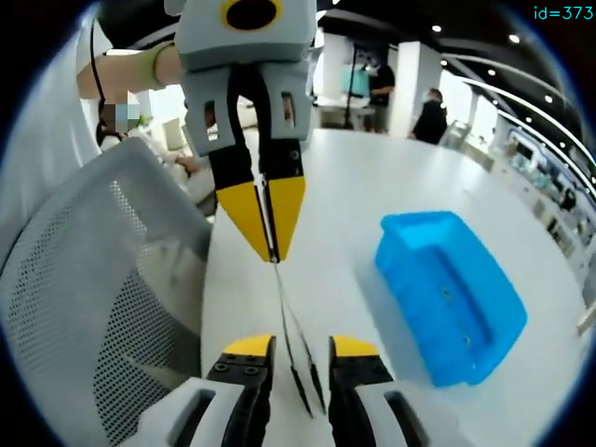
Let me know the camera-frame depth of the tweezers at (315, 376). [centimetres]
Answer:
Approx. 12.3 centimetres.
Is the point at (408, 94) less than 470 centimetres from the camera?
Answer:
Yep.
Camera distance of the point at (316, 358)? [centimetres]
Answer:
Approx. 13.4 centimetres.
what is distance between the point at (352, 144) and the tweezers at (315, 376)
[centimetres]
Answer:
Approx. 57.4 centimetres.
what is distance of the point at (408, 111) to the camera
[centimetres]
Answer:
Approx. 268.0 centimetres.
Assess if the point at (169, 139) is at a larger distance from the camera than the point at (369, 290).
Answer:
Yep.
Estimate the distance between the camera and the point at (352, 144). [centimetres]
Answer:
Approx. 52.5 centimetres.
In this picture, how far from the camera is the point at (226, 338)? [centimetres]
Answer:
Approx. 14.2 centimetres.
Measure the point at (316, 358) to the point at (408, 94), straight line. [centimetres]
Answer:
Approx. 413.2 centimetres.
